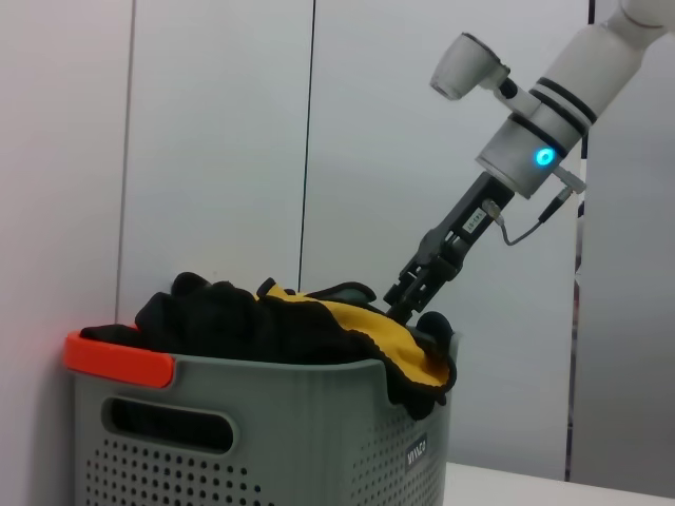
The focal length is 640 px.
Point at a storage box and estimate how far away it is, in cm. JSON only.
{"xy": [296, 444], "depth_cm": 42.0}
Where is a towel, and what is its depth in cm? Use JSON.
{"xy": [390, 342], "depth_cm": 51.5}
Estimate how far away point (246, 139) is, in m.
0.793
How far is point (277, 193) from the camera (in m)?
0.882
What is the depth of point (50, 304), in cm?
51.0
